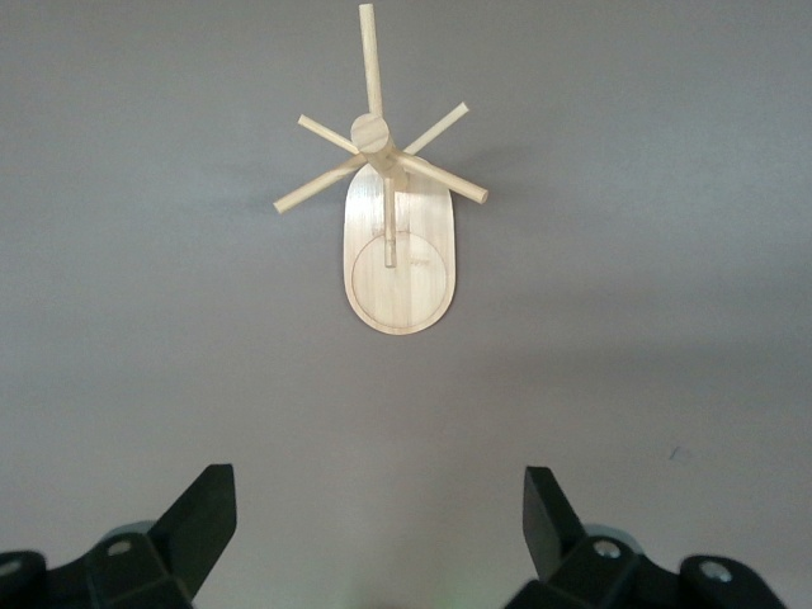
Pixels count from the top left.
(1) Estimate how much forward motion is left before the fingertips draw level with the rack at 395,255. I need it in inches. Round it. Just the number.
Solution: 11
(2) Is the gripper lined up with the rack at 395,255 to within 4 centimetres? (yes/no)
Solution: no
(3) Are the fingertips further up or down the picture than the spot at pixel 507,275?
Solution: down
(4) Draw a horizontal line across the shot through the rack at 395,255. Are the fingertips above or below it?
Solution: below
